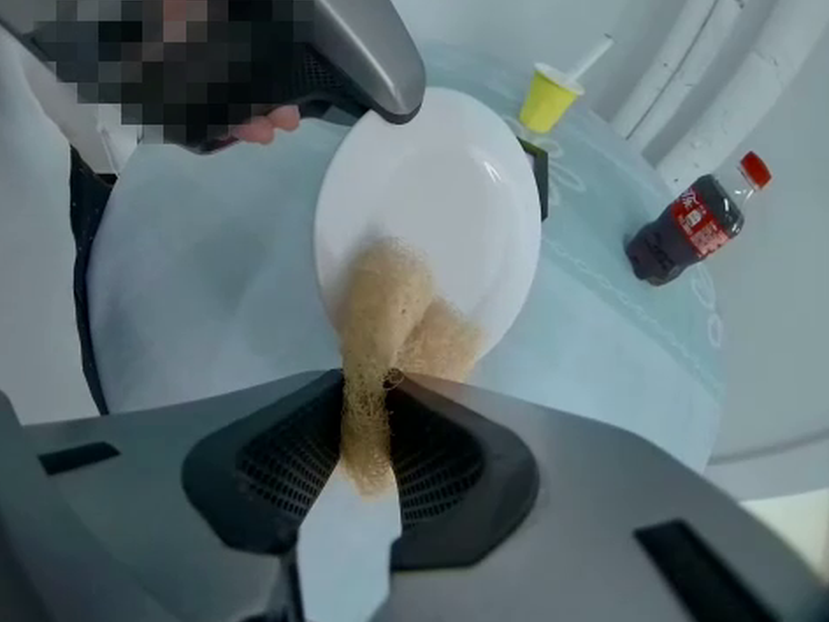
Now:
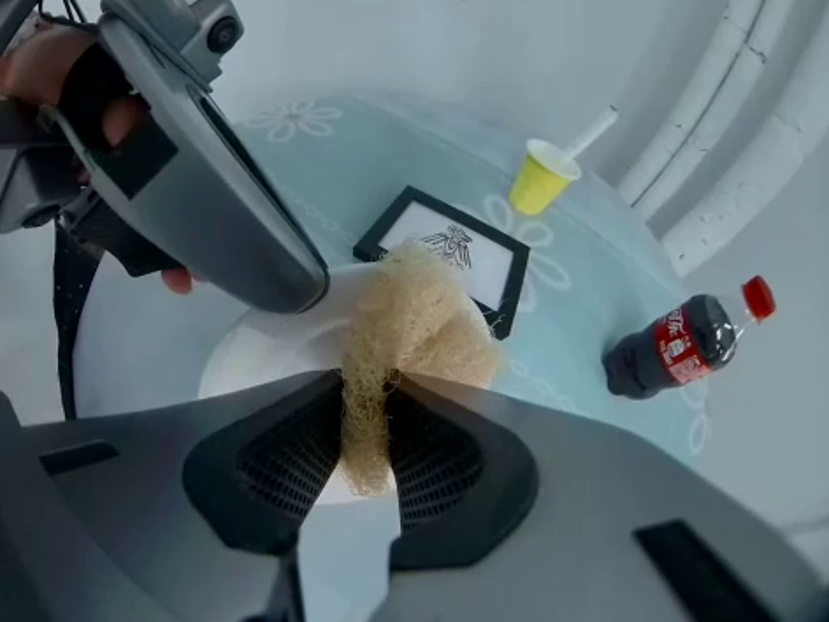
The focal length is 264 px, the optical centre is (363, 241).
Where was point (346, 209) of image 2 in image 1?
hidden
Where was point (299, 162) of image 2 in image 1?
hidden
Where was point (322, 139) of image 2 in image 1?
hidden
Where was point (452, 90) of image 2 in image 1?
[446, 35]
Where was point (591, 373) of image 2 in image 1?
[618, 261]
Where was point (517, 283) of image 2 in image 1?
[543, 180]
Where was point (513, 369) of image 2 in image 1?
[555, 250]
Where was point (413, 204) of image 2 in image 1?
hidden
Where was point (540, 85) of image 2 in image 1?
[531, 30]
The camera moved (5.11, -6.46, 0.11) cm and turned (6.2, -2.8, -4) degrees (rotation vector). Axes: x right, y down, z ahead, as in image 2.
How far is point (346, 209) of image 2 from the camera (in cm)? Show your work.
In image 1: hidden, so can't triangulate
Depth by eye ≈ 28.3 cm
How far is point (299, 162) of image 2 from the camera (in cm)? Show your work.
In image 1: hidden, so can't triangulate
Depth by eye ≈ 33.0 cm
